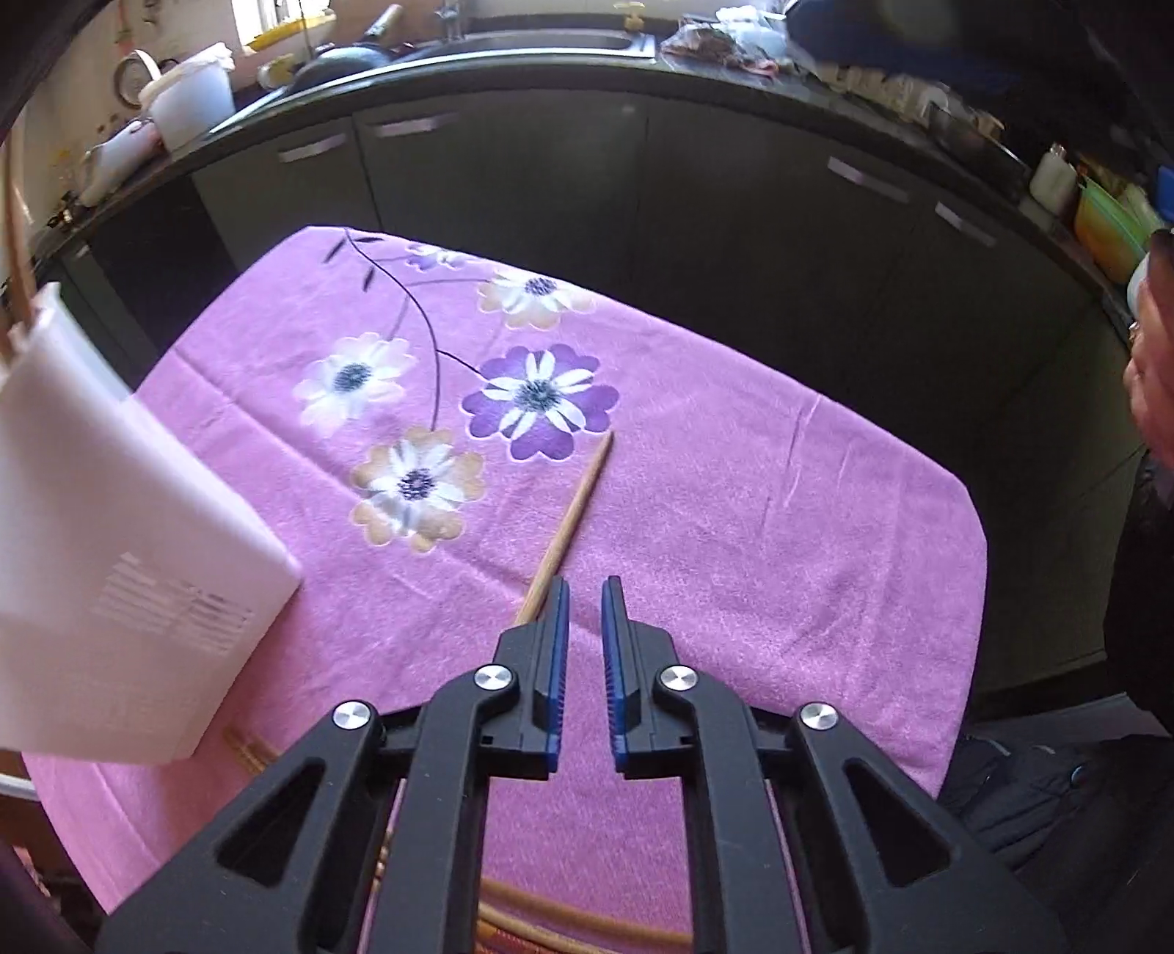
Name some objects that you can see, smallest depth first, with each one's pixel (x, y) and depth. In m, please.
- wooden chopstick: [534, 598], 0.168 m
- pink floral tablecloth: [417, 424], 0.208 m
- dark kitchen cabinet: [256, 197], 0.509 m
- dark kitchen cabinet: [542, 181], 0.512 m
- dark kitchen cabinet: [771, 241], 0.533 m

